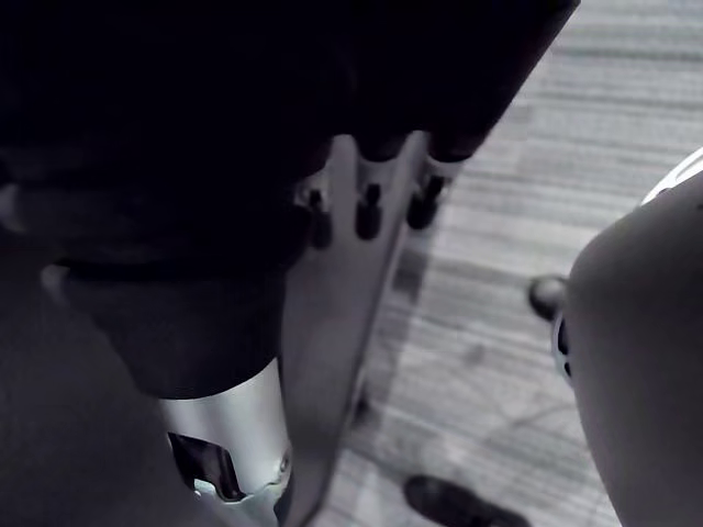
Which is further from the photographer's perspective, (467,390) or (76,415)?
(467,390)

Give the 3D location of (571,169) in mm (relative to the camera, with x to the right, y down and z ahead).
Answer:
(374, -174, 544)

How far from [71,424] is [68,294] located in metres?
0.082

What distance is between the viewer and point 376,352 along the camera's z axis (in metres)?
0.625

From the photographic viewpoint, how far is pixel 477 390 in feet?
1.841

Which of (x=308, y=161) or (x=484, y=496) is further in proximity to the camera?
(x=484, y=496)

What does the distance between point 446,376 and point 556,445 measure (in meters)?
0.187

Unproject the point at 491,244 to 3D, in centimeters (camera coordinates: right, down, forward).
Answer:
(25.6, -5.5, 57.3)

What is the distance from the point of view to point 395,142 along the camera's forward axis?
102mm

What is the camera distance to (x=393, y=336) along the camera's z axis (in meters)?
0.617

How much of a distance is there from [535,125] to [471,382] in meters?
0.448

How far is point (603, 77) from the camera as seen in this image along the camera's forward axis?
1.751ft

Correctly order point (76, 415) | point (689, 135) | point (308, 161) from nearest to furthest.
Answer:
point (308, 161) < point (76, 415) < point (689, 135)

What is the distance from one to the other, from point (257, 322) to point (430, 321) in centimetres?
56.1

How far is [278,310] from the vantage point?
7.3 cm

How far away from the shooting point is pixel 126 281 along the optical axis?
5.4cm

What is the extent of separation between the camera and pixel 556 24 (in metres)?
0.069

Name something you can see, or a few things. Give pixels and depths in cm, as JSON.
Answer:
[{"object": "grey plank floor", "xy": [616, 98], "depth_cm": 52.8}]
